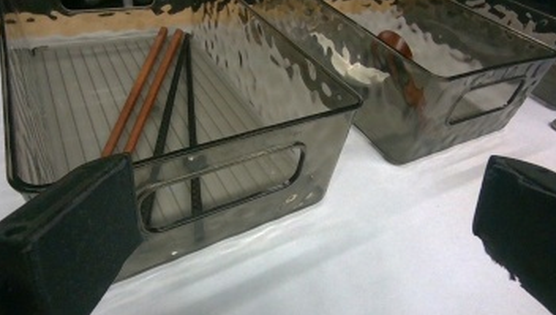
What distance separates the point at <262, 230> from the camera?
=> ~20.5 cm
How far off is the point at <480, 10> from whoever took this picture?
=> ~40.4 cm
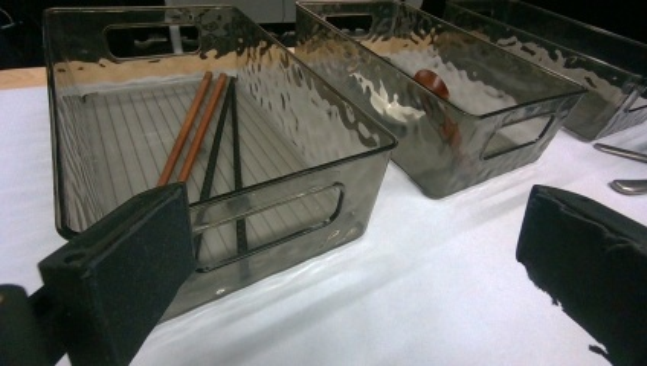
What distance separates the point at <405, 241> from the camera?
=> ~22.9 cm
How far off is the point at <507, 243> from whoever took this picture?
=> ~23.9 cm
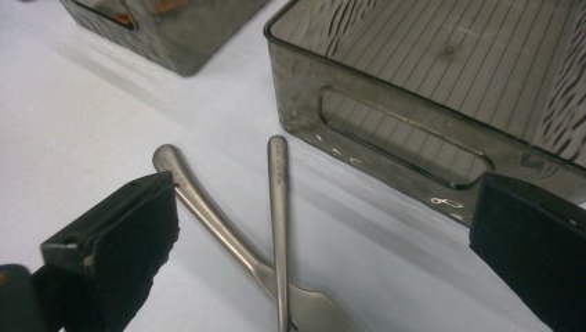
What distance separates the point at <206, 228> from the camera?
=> ~17.7 cm
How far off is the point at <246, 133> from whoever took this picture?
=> ~21.0 cm
